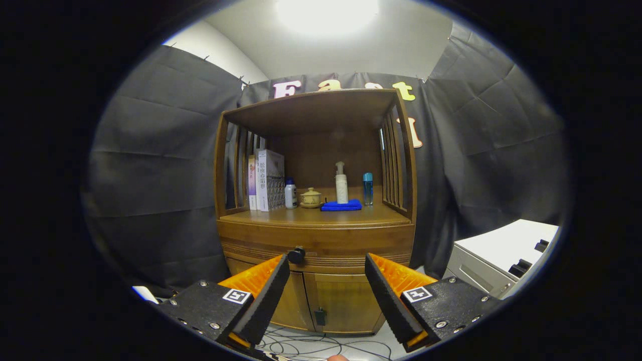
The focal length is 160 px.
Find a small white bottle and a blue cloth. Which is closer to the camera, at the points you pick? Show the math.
Small white bottle: pixel (291, 188), depth: about 60.3 cm
Blue cloth: pixel (353, 206), depth: about 54.0 cm
Depths: 54.0 < 60.3
Answer: blue cloth
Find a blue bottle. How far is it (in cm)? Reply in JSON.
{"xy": [366, 174], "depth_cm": 59.7}
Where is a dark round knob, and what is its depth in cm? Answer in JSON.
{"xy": [297, 253], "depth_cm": 33.9}
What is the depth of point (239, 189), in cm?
54.9
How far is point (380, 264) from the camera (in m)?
0.120
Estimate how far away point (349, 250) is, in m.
0.347
